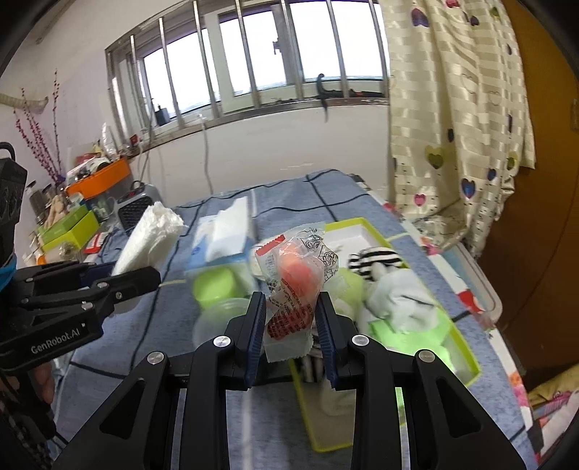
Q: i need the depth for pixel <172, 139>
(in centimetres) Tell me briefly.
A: I'd say 65.4 centimeters.
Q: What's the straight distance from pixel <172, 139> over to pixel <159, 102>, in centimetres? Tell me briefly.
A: Approximately 18.9 centimeters.
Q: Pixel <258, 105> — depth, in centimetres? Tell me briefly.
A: I'd say 60.4 centimeters.
